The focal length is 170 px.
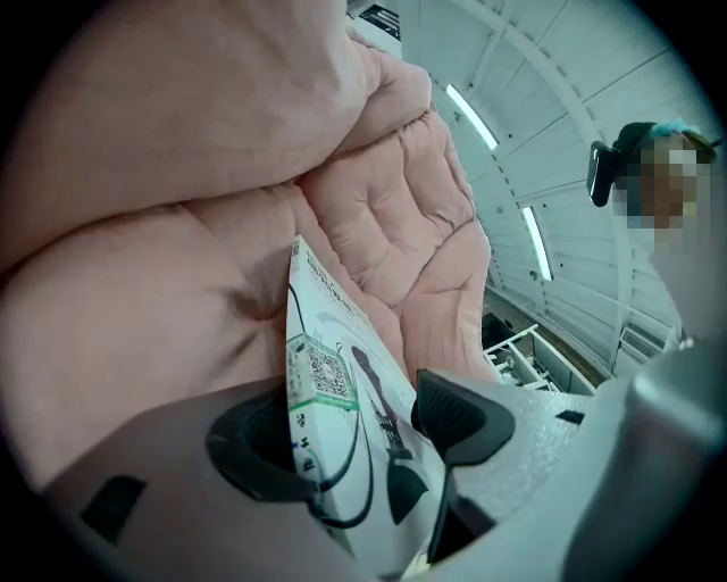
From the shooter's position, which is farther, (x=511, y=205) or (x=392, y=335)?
(x=511, y=205)

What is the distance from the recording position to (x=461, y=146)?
2869 mm

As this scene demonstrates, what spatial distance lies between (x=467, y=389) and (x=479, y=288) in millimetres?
471

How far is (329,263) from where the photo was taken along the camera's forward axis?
10.70 inches

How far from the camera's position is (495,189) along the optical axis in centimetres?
273.9

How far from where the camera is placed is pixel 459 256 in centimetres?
47.0

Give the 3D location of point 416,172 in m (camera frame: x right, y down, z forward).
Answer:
(0.132, -0.299, 0.382)

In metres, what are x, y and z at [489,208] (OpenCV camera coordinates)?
(2.884, -1.865, 3.271)

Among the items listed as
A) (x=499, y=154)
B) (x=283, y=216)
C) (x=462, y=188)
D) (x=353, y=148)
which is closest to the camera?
(x=283, y=216)

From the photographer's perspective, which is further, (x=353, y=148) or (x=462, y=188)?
(x=462, y=188)

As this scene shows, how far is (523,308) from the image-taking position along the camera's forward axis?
314.7cm

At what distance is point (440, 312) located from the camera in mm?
367

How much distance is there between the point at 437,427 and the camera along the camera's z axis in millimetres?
66

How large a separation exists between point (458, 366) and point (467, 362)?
19mm

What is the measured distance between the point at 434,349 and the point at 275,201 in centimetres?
34.0

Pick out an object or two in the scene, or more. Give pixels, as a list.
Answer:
- book (340,387)

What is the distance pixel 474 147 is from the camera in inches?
100.53

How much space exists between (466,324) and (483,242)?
34.7 centimetres
